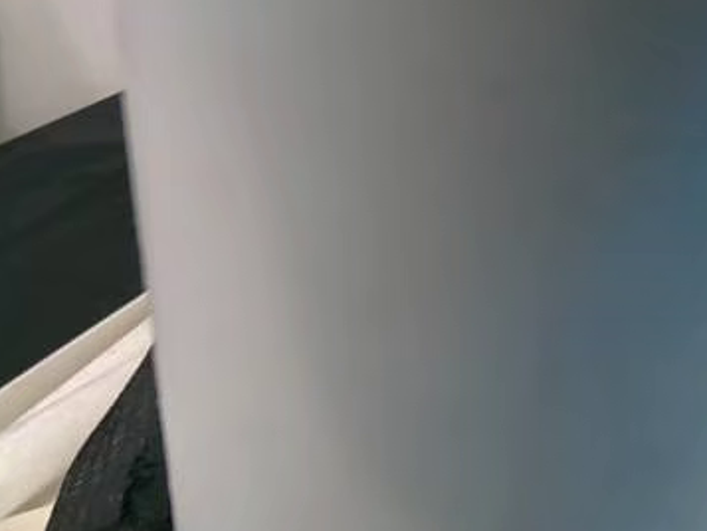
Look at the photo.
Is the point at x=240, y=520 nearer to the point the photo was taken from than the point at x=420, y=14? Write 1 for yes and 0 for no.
0
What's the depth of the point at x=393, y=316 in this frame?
Around 5.3 centimeters
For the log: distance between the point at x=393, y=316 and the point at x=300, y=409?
Around 1.1 centimeters
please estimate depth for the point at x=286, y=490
Around 6.2 centimeters
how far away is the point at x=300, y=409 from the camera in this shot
Around 5.8 centimeters
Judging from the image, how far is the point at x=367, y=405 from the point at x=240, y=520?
Around 1.7 centimeters
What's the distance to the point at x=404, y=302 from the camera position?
Around 5.2 centimeters
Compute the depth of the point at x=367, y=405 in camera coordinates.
Around 5.6 centimeters
